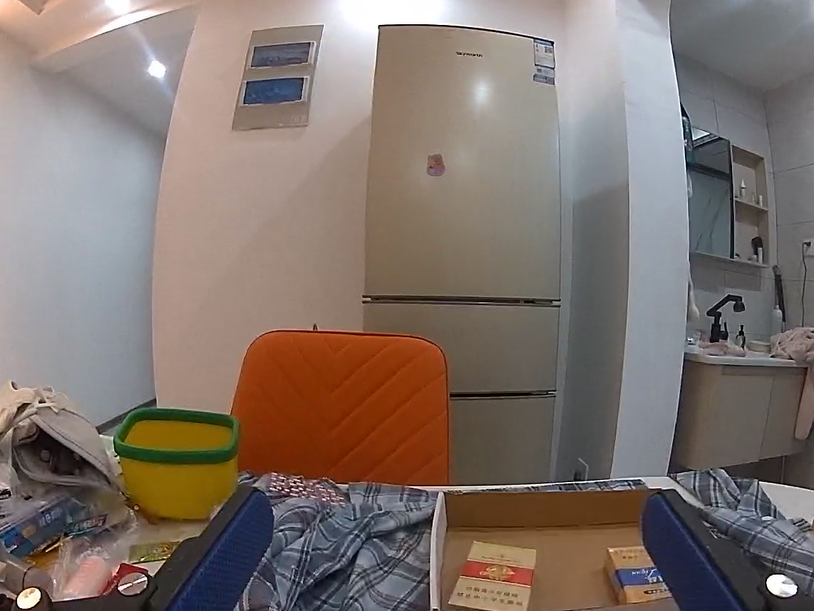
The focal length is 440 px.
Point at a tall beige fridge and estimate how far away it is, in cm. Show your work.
Position in the image: (462, 210)
Endpoints: (366, 252), (560, 257)
Size in pixels = √((560 - 366)² + (257 - 252)²) = 194 px
Physical size ≈ 50.7 cm
Depth = focal length × physical size / size in pixels = 440 × 50.7 / 194 = 115.0 cm
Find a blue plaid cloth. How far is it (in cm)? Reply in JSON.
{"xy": [335, 599], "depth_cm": 29.6}
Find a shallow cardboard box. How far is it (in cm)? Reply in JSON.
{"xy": [569, 529], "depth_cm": 41.4}
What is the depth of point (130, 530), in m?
0.33
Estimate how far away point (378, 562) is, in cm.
35.0
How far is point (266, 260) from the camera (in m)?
1.50
